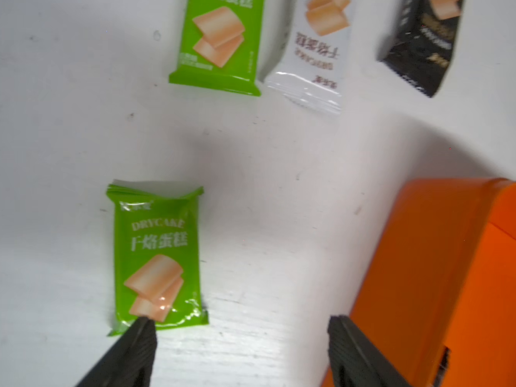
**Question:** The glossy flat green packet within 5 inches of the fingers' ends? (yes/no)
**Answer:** yes

